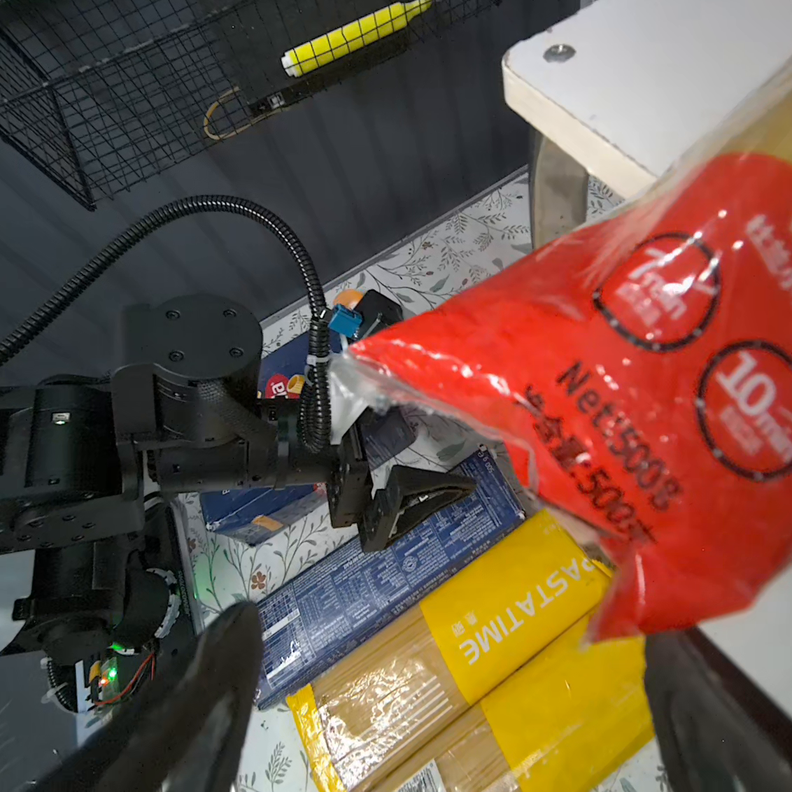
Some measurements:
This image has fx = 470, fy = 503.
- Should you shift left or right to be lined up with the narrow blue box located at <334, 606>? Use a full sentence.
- Relative to the end effector, the narrow blue box located at <334, 606> falls on the left.
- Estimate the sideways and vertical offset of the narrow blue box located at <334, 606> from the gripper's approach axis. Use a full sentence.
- The sideways and vertical offset from the gripper's axis to the narrow blue box located at <334, 606> is 0.107 m left and 0.266 m down.
